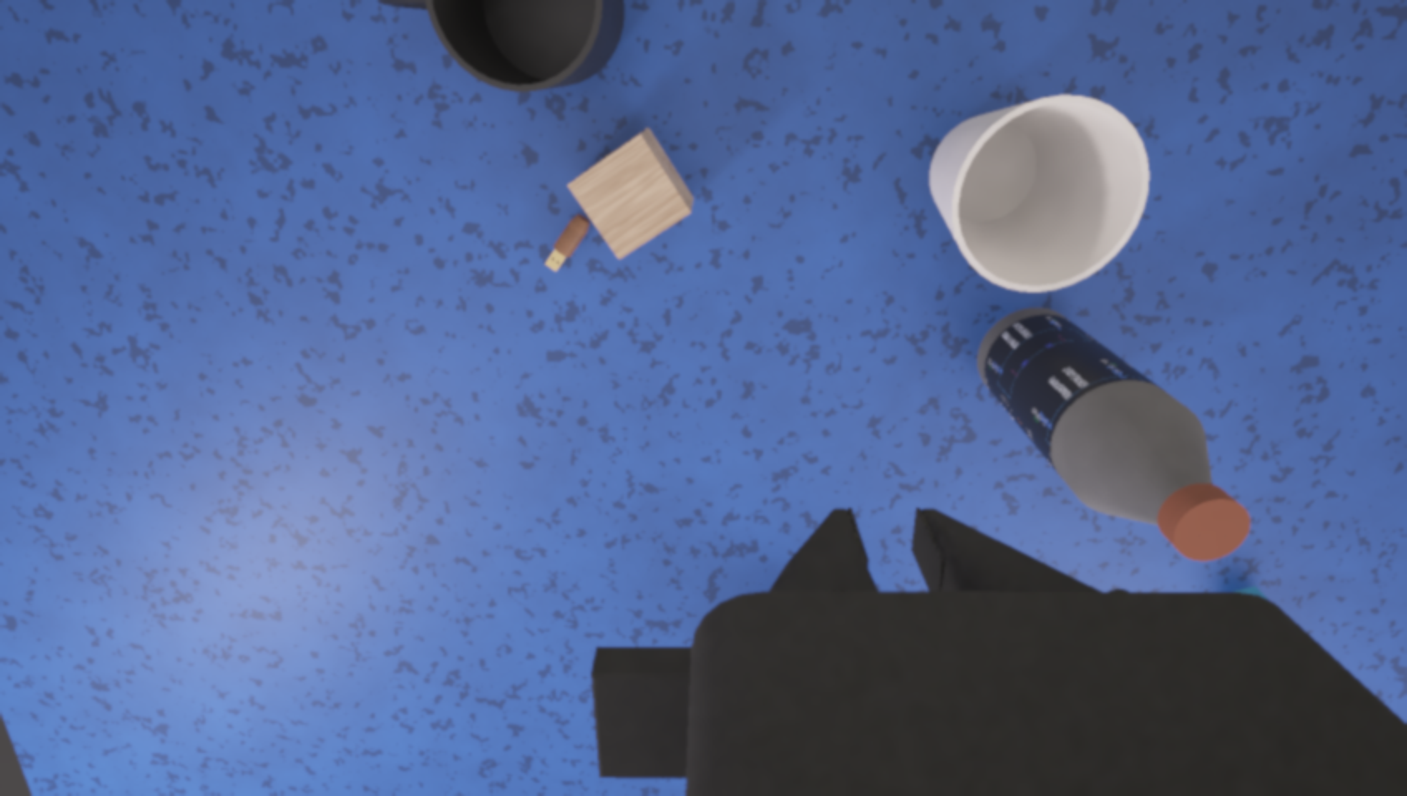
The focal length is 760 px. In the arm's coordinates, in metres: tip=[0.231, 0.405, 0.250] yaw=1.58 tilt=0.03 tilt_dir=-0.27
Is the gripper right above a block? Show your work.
Block: pixel (632, 194)
Going straight down, the gripper lands at: (770, 207)
Gap right in the image ≈ -0.078 m
Gap up in the image ≈ 0.016 m
Image right, in the arm's axes = (cos(yaw), sin(yaw)) = (cos(1.58), sin(1.58)) = (-0.009, 1.000)
Image up, in the arm's axes = (-sin(yaw), cos(yaw)) = (-1.000, -0.009)
Move = gap right × image right + gap up × image up = -0.078 × (-0.009, 1.000) + 0.016 × (-1.000, -0.009) = (-0.015, -0.078) m
Goal = tip + move = (0.231, 0.405) + (-0.015, -0.078) = (0.216, 0.327) m
Length of the move = √((-0.015)² + (-0.078)²) = 0.079 m
Lined up (within 0.02 m)? 0.079 ≥ 0.02, so no
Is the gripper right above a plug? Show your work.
Plug: pixel (568, 241)
Going straight down, the gripper lands at: (770, 207)
Gap right in the image ≈ -0.122 m
Gap up in the image ≈ -0.017 m
Image right, in the arm's axes = (cos(yaw), sin(yaw)) = (cos(1.58), sin(1.58)) = (-0.009, 1.000)
Image up, in the arm's axes = (-sin(yaw), cos(yaw)) = (-1.000, -0.009)
Move = gap right × image right + gap up × image up = -0.122 × (-0.009, 1.000) + (-0.017) × (-1.000, -0.009) = (0.018, -0.122) m
Goal = tip + move = (0.231, 0.405) + (0.018, -0.122) = (0.249, 0.283) m
Length of the move = √(0.018² + (-0.122)²) = 0.123 m
Lined up (within 0.02 m)? 0.123 ≥ 0.02, so no
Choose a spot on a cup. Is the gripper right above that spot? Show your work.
Cup: pixel (1041, 189)
Going straight down, the gripper lands at: (770, 207)
Gap right in the image ≈ 0.156 m
Gap up in the image ≈ 0.012 m
Image right, in the arm's axes = (cos(yaw), sin(yaw)) = (cos(1.58), sin(1.58)) = (-0.009, 1.000)
Image up, in the arm's axes = (-sin(yaw), cos(yaw)) = (-1.000, -0.009)
Move = gap right × image right + gap up × image up = 0.156 × (-0.009, 1.000) + 0.012 × (-1.000, -0.009) = (-0.013, 0.156) m
Goal = tip + move = (0.231, 0.405) + (-0.013, 0.156) = (0.218, 0.561) m
Length of the move = √((-0.013)² + 0.156²) = 0.157 m
Lined up (within 0.02 m)? 0.157 ≥ 0.02, so no
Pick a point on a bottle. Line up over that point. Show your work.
Bottle: pixel (1110, 431)
Going straight down, the gripper lands at: (770, 207)
Gap right in the image ≈ 0.150 m
Gap up in the image ≈ -0.077 m
Image right, in the arm's axes = (cos(yaw), sin(yaw)) = (cos(1.58), sin(1.58)) = (-0.009, 1.000)
Image up, in the arm's axes = (-sin(yaw), cos(yaw)) = (-1.000, -0.009)
Move = gap right × image right + gap up × image up = 0.150 × (-0.009, 1.000) + (-0.077) × (-1.000, -0.009) = (0.076, 0.151) m
Goal = tip + move = (0.231, 0.405) + (0.076, 0.151) = (0.307, 0.556) m
Length of the move = √(0.076² + 0.151²) = 0.169 m
Already lined up (within 0.02 m)? 0.169 ≥ 0.02, so no
